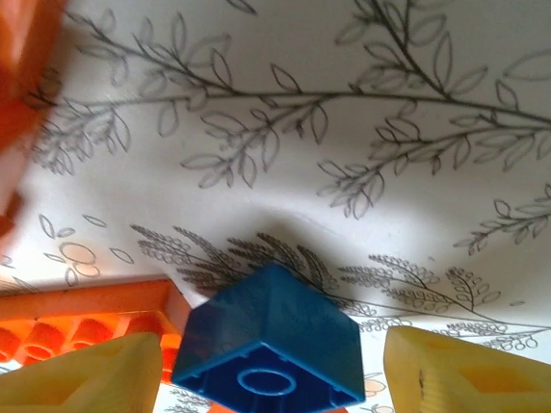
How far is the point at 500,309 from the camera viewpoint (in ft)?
0.305

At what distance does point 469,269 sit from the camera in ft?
0.277

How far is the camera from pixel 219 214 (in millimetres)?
80

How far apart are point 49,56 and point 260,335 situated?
0.199 feet

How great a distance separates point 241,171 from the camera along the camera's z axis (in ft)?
0.237

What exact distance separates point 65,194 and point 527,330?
11.8 cm

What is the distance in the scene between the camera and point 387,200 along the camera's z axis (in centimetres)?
7.4

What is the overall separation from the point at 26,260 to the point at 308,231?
0.076m

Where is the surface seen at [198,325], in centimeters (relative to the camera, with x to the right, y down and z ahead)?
(-1.8, 2.8, 8.9)

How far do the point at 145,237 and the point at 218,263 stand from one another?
0.71 inches

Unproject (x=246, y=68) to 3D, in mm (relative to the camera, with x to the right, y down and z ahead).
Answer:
(-5, -22, 59)

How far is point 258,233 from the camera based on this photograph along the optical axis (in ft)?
0.273

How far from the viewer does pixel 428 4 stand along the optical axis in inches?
2.00

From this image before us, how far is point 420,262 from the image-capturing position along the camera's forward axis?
84mm

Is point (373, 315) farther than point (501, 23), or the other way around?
point (373, 315)

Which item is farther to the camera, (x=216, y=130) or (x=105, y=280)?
(x=105, y=280)

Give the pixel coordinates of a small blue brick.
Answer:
[270, 348]

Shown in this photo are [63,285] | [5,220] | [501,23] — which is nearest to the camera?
[501,23]

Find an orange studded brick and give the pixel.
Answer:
(73, 319)
